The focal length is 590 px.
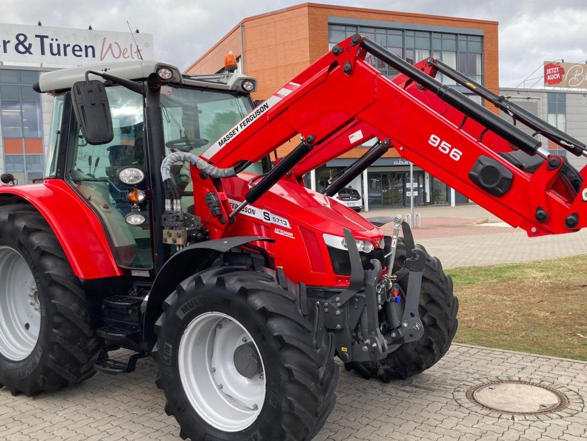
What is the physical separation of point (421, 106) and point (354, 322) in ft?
4.77

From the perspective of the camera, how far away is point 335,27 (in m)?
37.3

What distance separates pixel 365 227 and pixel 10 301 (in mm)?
3390

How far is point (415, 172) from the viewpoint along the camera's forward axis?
4181 centimetres

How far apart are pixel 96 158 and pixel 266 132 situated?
1.78 m

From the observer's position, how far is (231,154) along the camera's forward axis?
4206 mm

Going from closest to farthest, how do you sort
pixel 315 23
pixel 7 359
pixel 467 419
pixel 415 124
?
pixel 415 124
pixel 467 419
pixel 7 359
pixel 315 23

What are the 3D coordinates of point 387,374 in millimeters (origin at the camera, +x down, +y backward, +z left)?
(1316, -5025, -807)

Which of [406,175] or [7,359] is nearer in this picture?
[7,359]

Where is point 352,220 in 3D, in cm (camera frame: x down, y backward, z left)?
(0, -447, -45)

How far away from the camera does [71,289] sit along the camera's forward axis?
15.3 feet

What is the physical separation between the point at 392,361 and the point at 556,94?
4649 cm

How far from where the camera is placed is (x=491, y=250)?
14.5 metres

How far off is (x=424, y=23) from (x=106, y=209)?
3833cm

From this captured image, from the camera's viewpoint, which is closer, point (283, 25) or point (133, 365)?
point (133, 365)

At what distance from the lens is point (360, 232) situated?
13.9ft

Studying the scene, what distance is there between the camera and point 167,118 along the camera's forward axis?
15.4ft

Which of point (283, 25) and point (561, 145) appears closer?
point (561, 145)

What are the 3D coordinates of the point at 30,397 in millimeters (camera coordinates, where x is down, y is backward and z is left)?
(1471, -5021, 2183)

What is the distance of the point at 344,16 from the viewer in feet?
122

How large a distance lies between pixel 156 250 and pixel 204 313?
1.06 m

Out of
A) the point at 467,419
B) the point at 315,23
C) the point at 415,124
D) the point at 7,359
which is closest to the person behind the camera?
the point at 415,124

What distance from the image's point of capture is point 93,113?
4.12 metres
